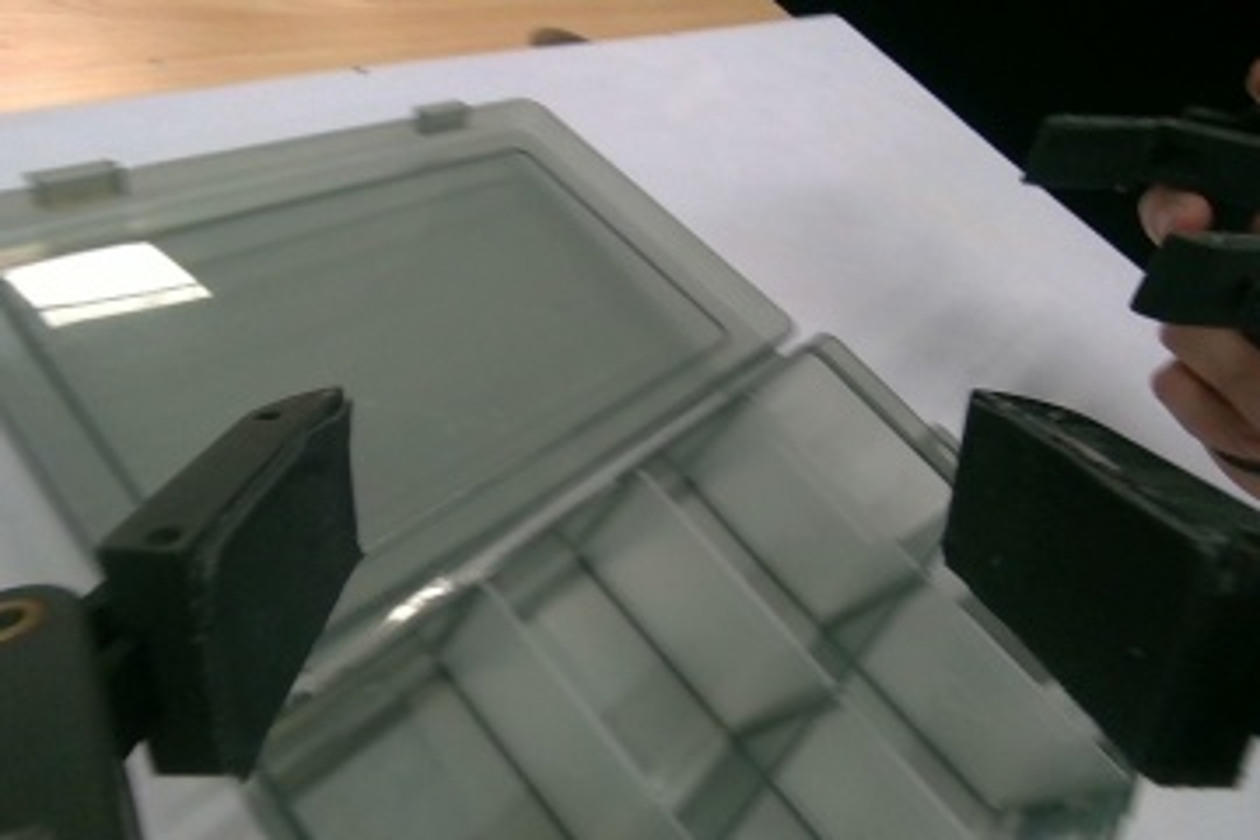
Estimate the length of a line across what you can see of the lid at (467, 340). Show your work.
Real size ≈ 24.8 cm
Opposite edges: (9, 419), (754, 292)
Apparent size = sqrt((754 - 9)^2 + (419 - 292)^2) = 756 px
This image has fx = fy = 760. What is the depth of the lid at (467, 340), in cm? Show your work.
Distance from the camera = focal length * real size / apparent size = 760 * 24.8 / 756 = 24.9 cm
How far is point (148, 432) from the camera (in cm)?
18.1
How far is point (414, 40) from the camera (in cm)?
35.9
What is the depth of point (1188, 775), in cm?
7.3
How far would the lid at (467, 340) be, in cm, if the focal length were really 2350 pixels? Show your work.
Distance from the camera = focal length * real size / apparent size = 2350 * 24.8 / 756 = 77.1 cm
